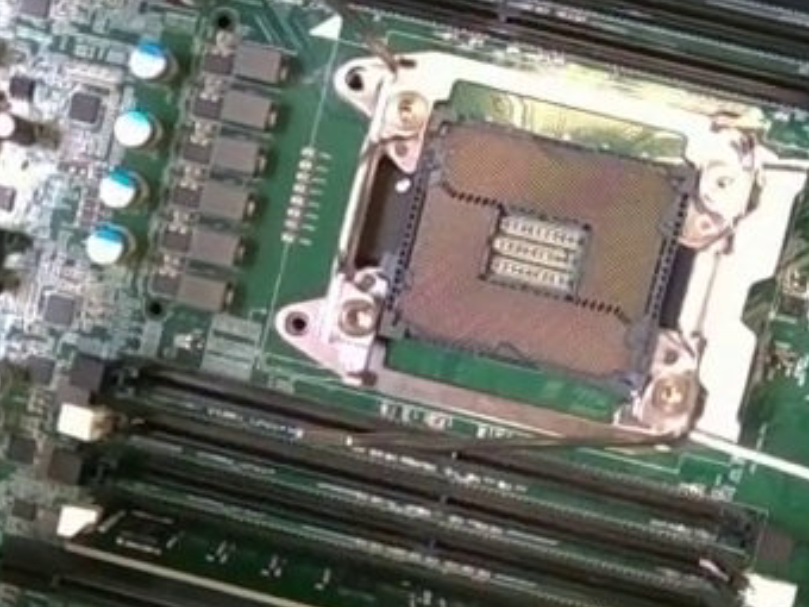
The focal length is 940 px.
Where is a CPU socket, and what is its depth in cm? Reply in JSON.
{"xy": [515, 236], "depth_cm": 20.8}
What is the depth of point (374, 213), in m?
0.209
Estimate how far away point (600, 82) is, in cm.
20.7
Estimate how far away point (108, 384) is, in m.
0.200
